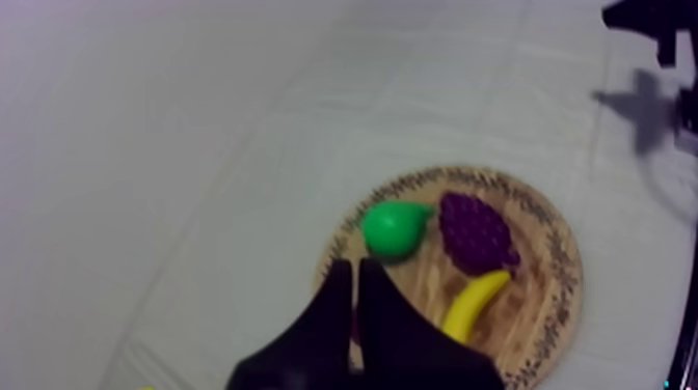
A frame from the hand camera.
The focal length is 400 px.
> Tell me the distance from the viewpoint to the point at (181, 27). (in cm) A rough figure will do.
56 cm.
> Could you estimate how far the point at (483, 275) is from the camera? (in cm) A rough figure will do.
44 cm.
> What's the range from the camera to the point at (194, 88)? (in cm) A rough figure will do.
62 cm.
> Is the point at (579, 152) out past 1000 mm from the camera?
No.
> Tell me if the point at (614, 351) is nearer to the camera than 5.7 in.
No.
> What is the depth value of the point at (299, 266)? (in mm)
560 mm.
